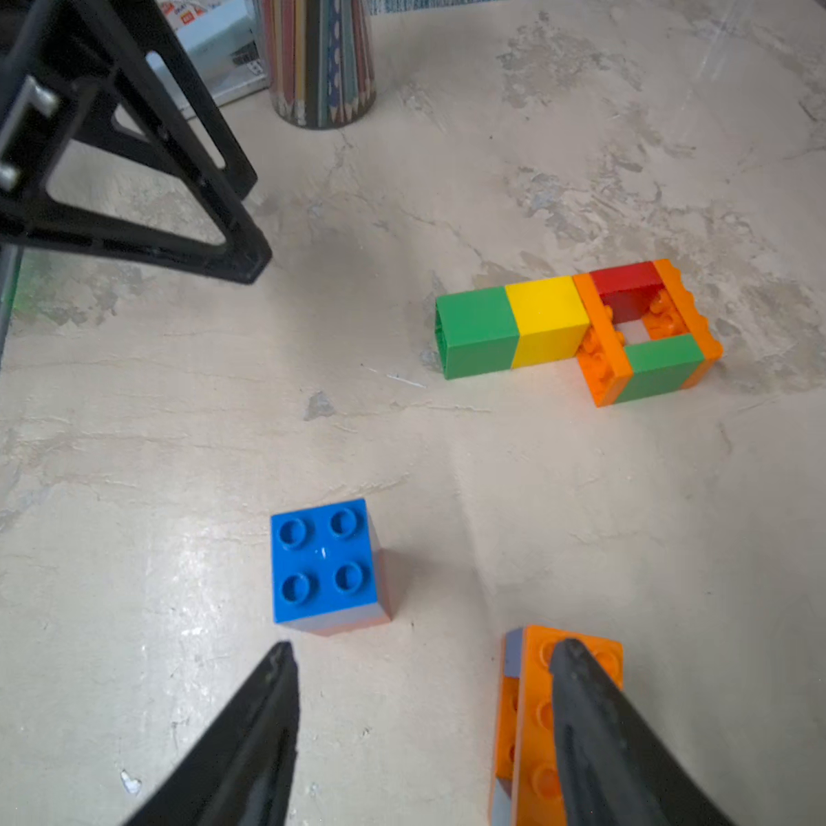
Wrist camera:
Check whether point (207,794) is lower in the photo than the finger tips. yes
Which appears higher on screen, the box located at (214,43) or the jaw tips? the box located at (214,43)
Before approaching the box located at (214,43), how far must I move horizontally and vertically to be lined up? 16.1 cm left, then 16.1 cm up
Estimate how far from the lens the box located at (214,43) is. 34.7 cm
